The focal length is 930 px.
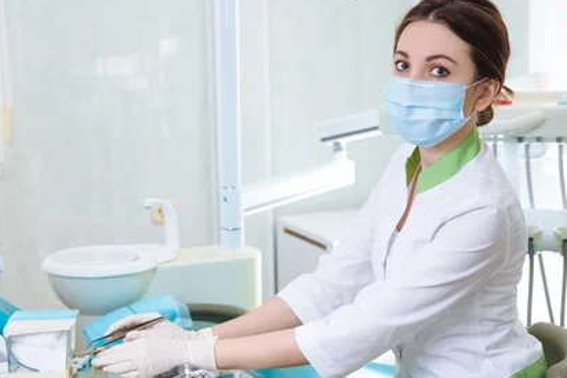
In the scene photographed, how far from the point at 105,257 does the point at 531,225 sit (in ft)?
3.70

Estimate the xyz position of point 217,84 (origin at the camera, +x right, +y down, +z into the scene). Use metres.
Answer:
(-0.24, -0.38, 3.41)

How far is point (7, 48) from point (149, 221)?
0.79 metres

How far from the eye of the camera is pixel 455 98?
61.6 inches

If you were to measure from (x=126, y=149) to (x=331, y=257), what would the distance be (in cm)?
165

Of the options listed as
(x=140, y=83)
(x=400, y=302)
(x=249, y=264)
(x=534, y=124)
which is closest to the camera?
(x=400, y=302)

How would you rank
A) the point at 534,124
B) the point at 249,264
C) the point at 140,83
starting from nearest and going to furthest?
the point at 534,124 → the point at 249,264 → the point at 140,83

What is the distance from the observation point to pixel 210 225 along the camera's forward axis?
11.5 ft

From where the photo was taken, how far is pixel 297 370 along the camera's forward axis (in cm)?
219

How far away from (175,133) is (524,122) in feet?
5.00

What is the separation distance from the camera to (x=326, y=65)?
142 inches

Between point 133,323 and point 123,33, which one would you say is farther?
point 123,33

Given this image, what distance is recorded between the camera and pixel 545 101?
2.44 meters

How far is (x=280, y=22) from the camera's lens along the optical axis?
3.50 m

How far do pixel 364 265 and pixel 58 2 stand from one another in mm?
1815

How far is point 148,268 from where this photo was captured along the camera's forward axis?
2.52 metres

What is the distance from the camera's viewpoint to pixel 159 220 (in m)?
3.37

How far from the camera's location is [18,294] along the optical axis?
321 cm

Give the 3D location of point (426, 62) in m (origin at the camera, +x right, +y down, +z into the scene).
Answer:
(0.24, -0.21, 1.58)

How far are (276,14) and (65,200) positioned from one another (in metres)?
1.04

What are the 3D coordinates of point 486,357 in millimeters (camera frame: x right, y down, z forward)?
(330, 276, 1535)

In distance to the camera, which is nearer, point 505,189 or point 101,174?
point 505,189

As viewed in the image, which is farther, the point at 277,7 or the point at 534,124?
the point at 277,7
